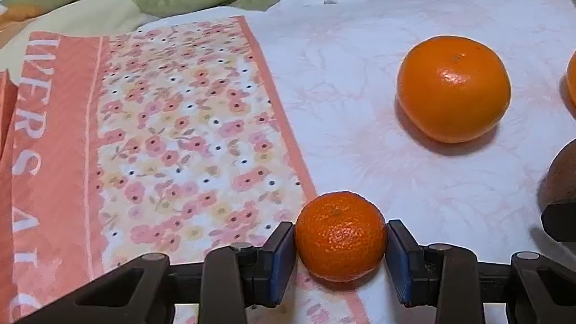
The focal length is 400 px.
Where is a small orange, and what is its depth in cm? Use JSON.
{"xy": [339, 232], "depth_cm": 13.9}
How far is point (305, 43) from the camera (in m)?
0.25
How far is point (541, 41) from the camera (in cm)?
26.4
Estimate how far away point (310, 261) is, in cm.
14.2
